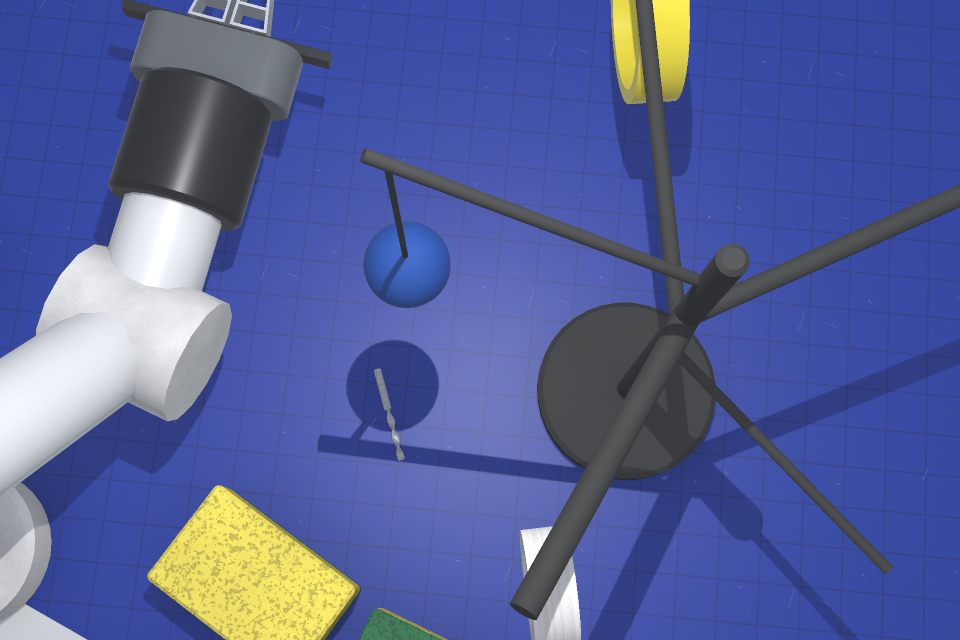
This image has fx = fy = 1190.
Q1. Where along the depth axis is the point at (141,147), counting from the camera?
A1. roughly 62.5 centimetres

Q2. Estimate the distance from the camera to the sponge @ (251,575).
A2. roughly 66.8 centimetres

Q3. What's the distance from my viewpoint to the ball @ (410,271)?
A3. roughly 52.7 centimetres

Q4. Looking at this photo, what's the depth of the point at (769,272)?
A4. roughly 51.9 centimetres

Q5. Now find how far the point at (646,18) is from the ball @ (410,271).
A5. roughly 16.0 centimetres

